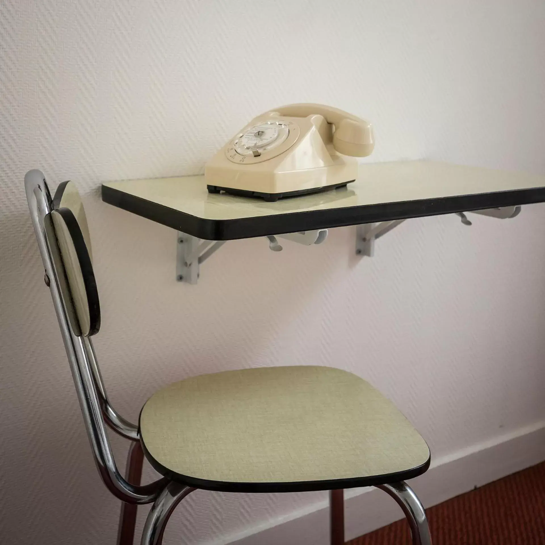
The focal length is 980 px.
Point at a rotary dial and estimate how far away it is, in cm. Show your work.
Location: (261, 138)
Edge pixels: (235, 149), (287, 127)
Span in pixels = sqrt((287 - 235)**2 + (149 - 127)**2) = 56 px
Physical span ~ 7.9 cm
Depth = focal length * physical span / span in pixels = 980 * 7.9 / 56 = 138.2 cm
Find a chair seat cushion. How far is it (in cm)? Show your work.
Location: (279, 431)
Edge pixels: (139, 424), (425, 442)
Span in pixels = sqrt((425 - 139)**2 + (442 - 424)**2) = 287 px
Physical span ~ 37.5 cm
Depth = focal length * physical span / span in pixels = 980 * 37.5 / 287 = 128.0 cm
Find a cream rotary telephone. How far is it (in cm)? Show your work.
Location: (291, 153)
Edge pixels: (204, 174), (371, 133)
Span in pixels = sqrt((371 - 204)**2 + (174 - 133)**2) = 172 px
Physical span ~ 23.9 cm
Depth = focal length * physical span / span in pixels = 980 * 23.9 / 172 = 136.2 cm
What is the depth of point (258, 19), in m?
1.534
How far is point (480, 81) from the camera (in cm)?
187.5
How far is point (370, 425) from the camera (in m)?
1.307
